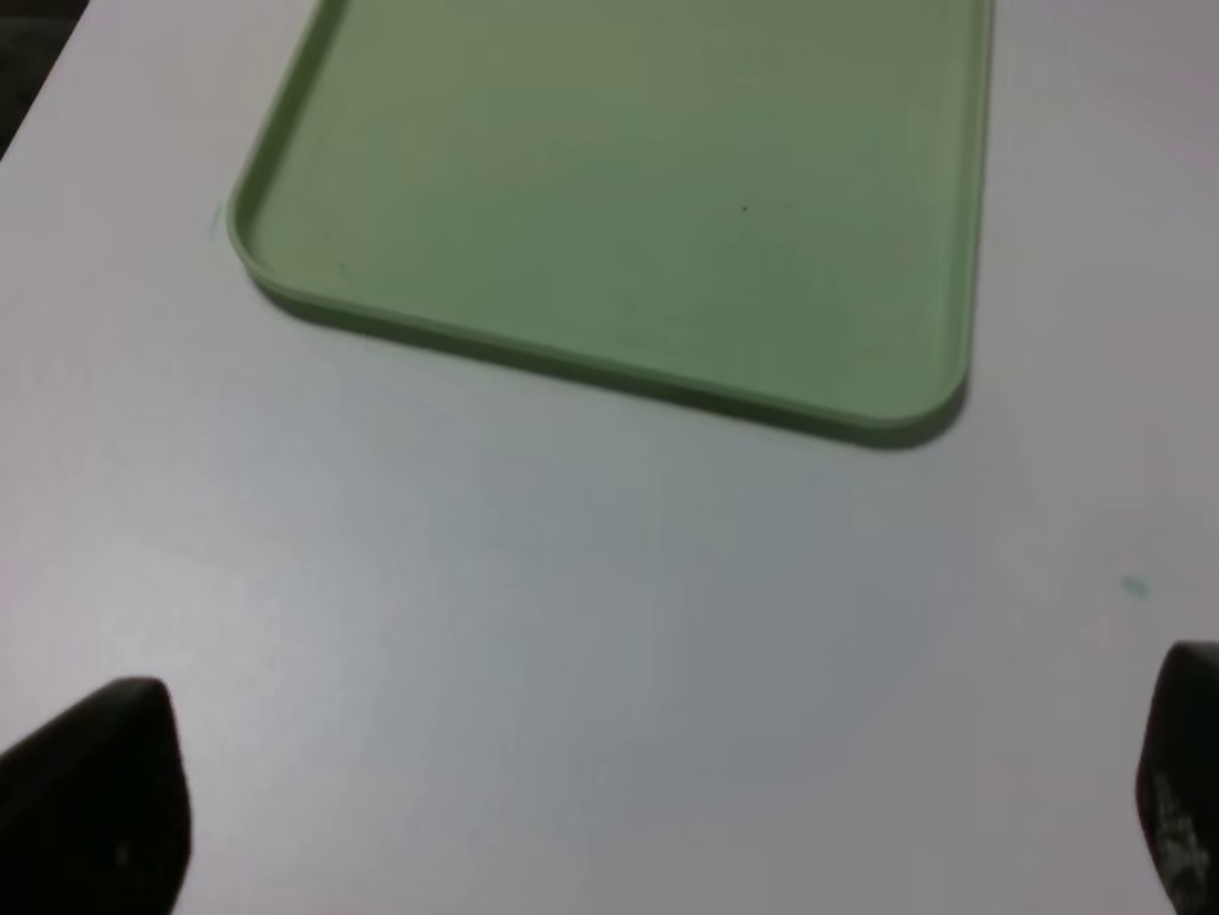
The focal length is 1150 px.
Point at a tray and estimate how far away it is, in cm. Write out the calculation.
Position in the image: (648, 172)
Endpoints: (242, 180), (980, 226)
Span in the image = √((980 − 242)² + (226 − 180)²) = 739 px
Actual span ≈ 28.2 cm
Depth = focal length × actual span / span in the image = 1150 × 28.2 / 739 = 43.9 cm
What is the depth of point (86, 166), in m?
0.432
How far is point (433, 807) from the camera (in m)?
0.345
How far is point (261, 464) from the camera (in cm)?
38.8
